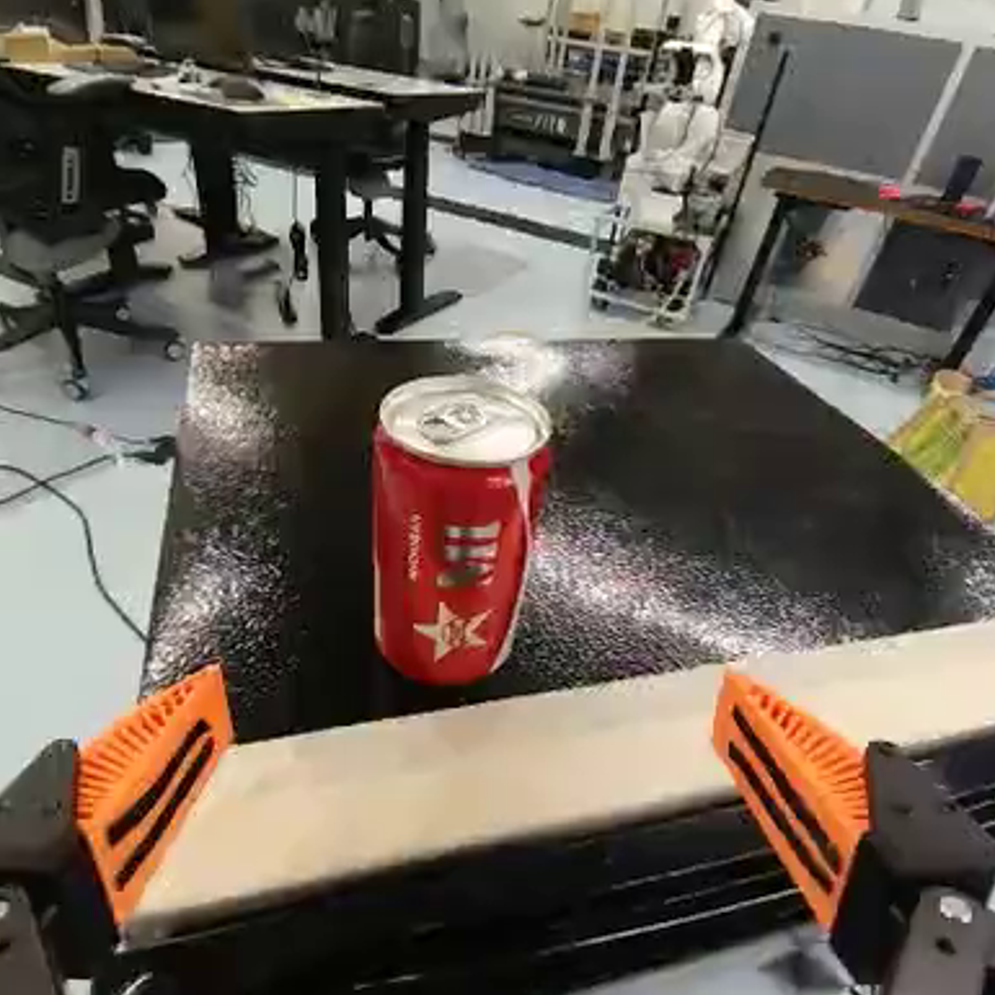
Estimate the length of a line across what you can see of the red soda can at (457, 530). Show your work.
True span ≈ 5.5 cm
Edge pixels: (374, 525), (534, 536)
Span in the image = √((534 - 374)² + (536 - 525)²) = 160 px
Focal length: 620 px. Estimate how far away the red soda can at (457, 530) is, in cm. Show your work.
Distance from the camera = focal length × true span / span in the image = 620 × 5.5 / 160 = 21.3 cm
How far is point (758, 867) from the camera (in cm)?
21.9
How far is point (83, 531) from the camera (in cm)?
142.7
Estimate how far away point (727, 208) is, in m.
2.75
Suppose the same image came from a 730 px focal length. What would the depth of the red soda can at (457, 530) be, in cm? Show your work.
Distance from the camera = focal length × true span / span in the image = 730 × 5.5 / 160 = 25.1 cm
